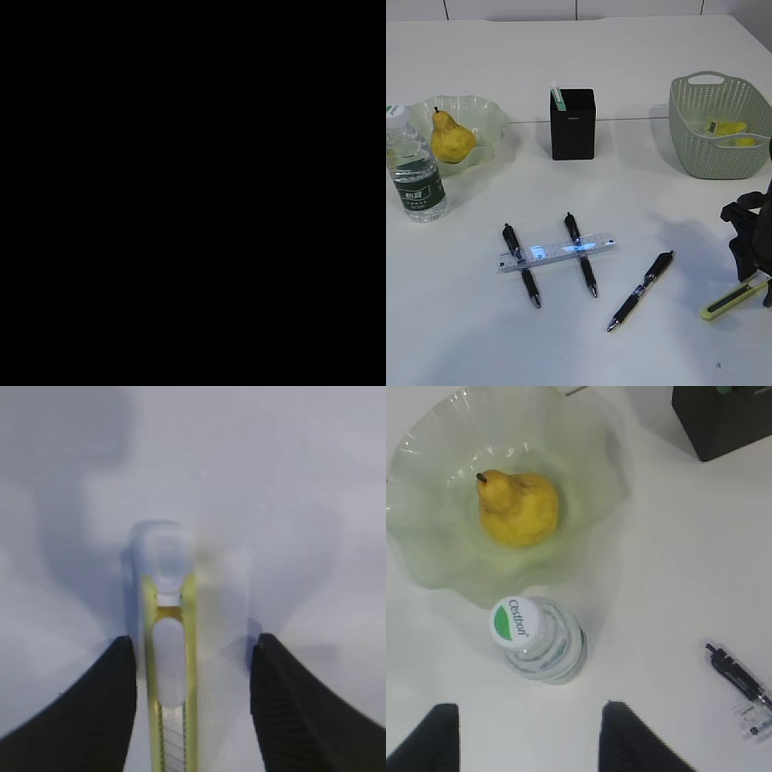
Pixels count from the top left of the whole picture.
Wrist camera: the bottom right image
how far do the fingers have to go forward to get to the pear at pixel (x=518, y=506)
approx. 320 mm

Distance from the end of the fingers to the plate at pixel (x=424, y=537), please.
approx. 377 mm

